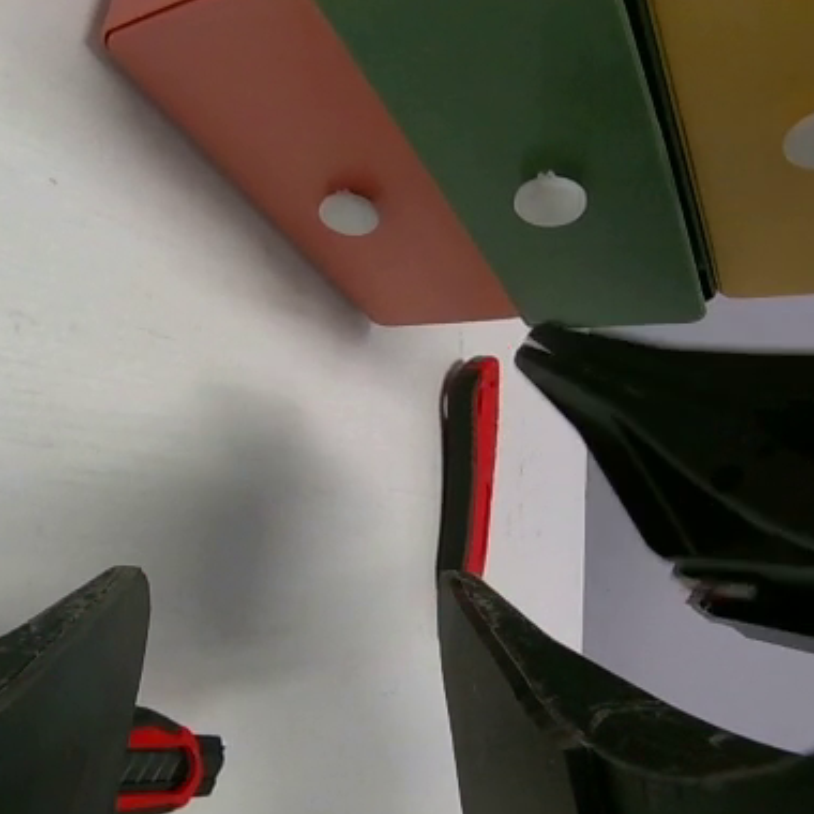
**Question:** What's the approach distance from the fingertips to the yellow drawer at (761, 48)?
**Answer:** ~13.2 centimeters.

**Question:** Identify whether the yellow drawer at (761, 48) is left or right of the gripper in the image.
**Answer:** Right.

